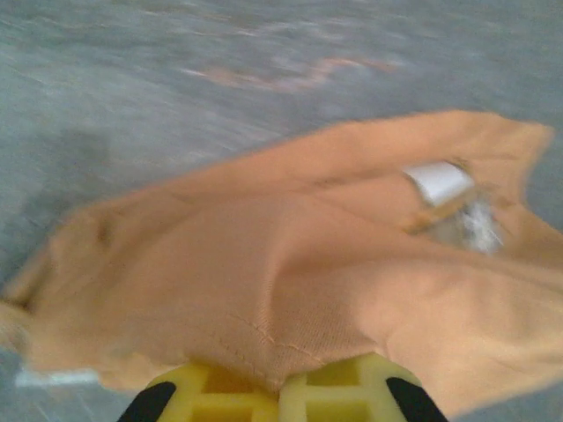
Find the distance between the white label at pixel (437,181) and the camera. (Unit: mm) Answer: 326 mm from the camera.
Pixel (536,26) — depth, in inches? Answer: Estimated at 15.0 in.
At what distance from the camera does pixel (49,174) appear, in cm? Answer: Looks like 17.7 cm.
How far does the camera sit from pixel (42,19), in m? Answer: That's 0.167 m.
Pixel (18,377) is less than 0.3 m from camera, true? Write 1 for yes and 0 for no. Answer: 1
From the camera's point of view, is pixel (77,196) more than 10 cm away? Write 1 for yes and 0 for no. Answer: 1
